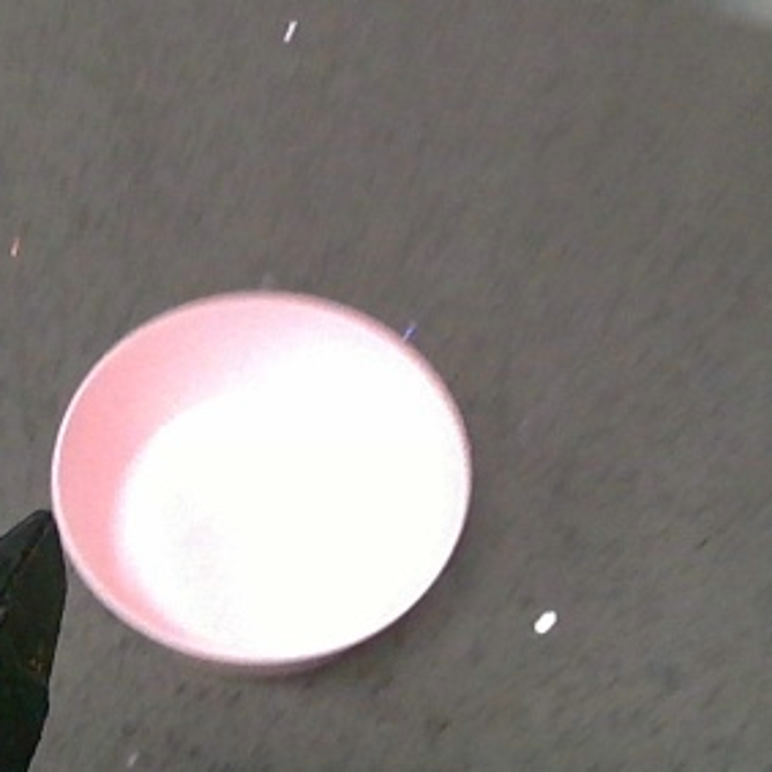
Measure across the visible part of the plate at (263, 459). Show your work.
Physical size ≈ 12.2 cm
Edges: (53, 480), (467, 480)
Size in pixels = 467 - 53 = 414 px
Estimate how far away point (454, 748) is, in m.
0.323
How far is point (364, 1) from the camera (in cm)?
55.2
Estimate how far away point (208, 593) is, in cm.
33.9
